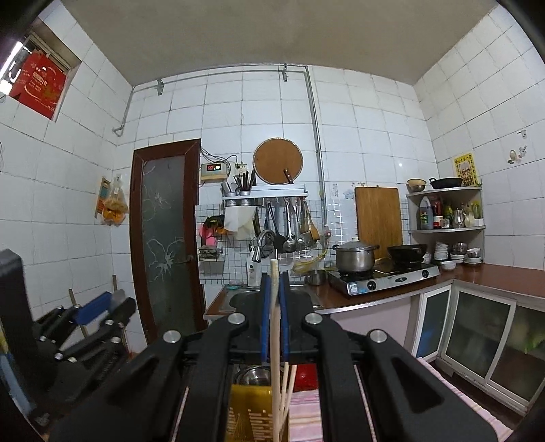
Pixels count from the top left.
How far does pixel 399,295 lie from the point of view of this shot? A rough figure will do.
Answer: roughly 0.9 meters
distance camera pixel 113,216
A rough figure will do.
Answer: roughly 1.4 meters
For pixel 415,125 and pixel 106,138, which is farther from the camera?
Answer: pixel 415,125
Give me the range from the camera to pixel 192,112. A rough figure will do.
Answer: roughly 1.5 meters
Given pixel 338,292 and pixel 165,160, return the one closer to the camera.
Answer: pixel 338,292
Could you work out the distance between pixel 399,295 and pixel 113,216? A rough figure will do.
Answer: roughly 2.1 meters
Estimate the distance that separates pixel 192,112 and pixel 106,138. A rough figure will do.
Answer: roughly 0.8 meters
